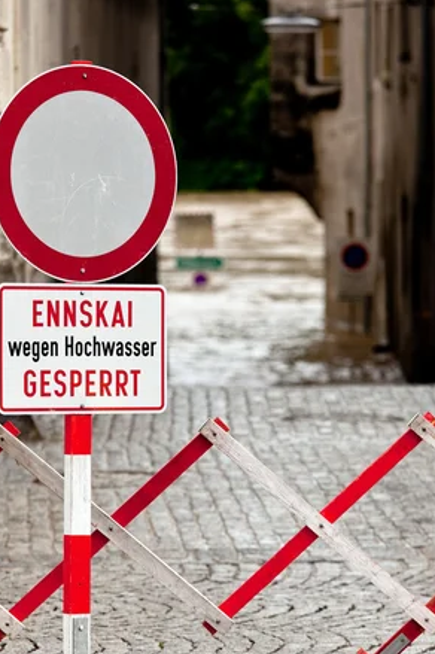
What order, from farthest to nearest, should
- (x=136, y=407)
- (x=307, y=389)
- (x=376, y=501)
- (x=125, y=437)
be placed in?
(x=307, y=389), (x=125, y=437), (x=376, y=501), (x=136, y=407)

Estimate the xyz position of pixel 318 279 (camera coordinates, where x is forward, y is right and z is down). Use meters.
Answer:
(73.39, 3.11, -1.47)

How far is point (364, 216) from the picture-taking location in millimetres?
47233

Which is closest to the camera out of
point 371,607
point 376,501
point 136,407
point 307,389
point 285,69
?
point 136,407

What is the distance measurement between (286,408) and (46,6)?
346 cm

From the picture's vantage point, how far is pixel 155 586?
10.3 m

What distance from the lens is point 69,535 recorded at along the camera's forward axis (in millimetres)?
7767

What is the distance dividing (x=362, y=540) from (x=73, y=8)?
9.17 metres

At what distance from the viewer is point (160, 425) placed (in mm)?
16061

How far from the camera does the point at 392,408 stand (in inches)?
659

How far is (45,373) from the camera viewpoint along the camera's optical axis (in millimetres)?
7689

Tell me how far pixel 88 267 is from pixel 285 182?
145 feet

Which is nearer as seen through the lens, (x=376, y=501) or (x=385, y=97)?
(x=376, y=501)

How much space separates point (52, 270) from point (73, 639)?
122 cm

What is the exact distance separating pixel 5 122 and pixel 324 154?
143ft

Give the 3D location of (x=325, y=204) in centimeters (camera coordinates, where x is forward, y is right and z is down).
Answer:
(5101, 232, -263)

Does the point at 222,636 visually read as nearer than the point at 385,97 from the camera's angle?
Yes

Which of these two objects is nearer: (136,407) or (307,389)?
(136,407)

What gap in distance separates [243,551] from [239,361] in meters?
35.8

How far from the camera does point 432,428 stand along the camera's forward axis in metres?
8.11

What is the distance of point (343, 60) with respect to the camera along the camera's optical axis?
160 feet

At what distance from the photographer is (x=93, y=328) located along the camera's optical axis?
7732 millimetres

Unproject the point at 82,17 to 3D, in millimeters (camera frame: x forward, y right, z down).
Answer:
(20868, -1186, -2727)
